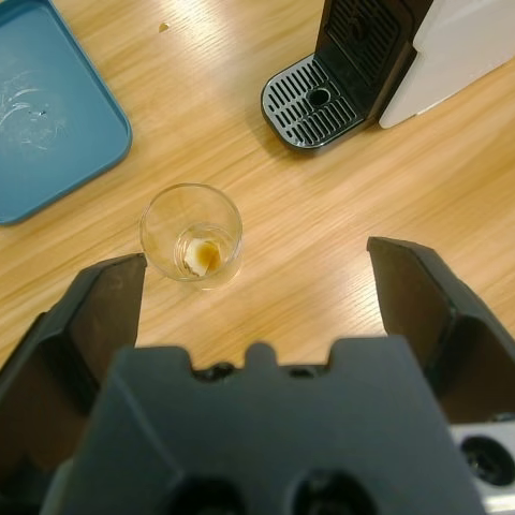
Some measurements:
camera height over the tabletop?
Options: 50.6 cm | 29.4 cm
29.4 cm
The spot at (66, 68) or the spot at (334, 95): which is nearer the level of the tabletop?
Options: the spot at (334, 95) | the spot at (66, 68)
the spot at (66, 68)
